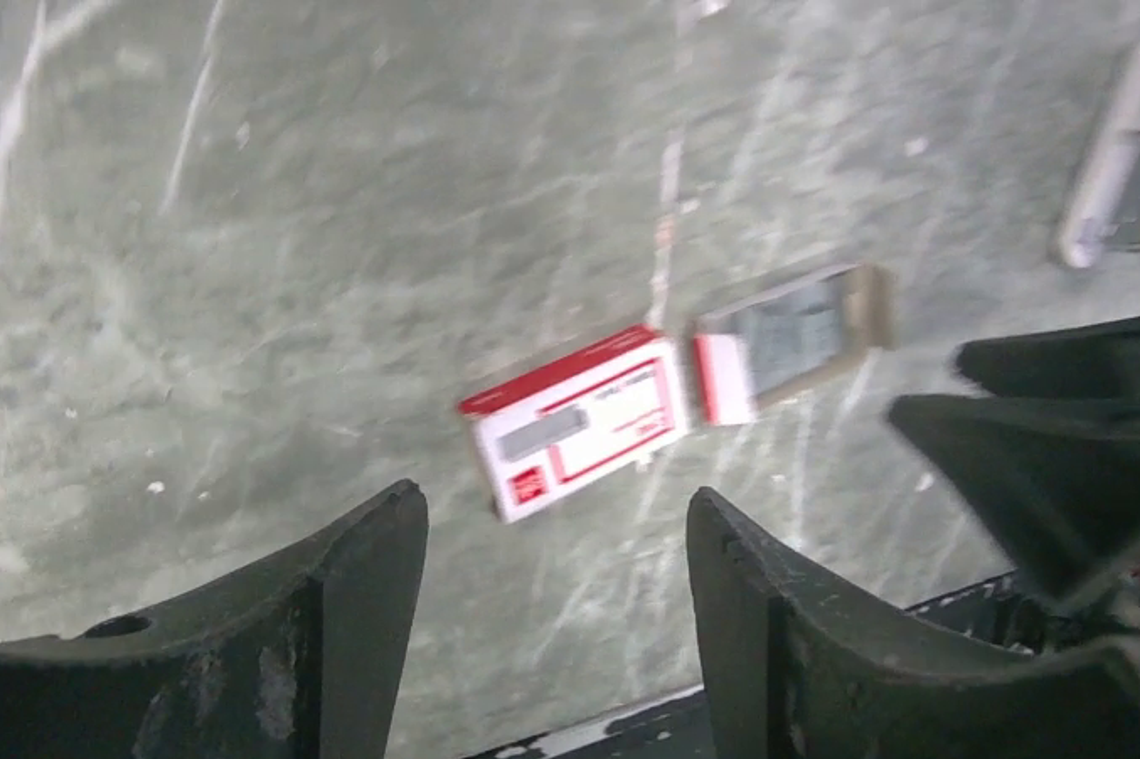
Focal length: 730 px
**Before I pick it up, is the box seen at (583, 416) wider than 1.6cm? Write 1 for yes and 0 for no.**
1

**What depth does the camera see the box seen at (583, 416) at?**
22.2cm

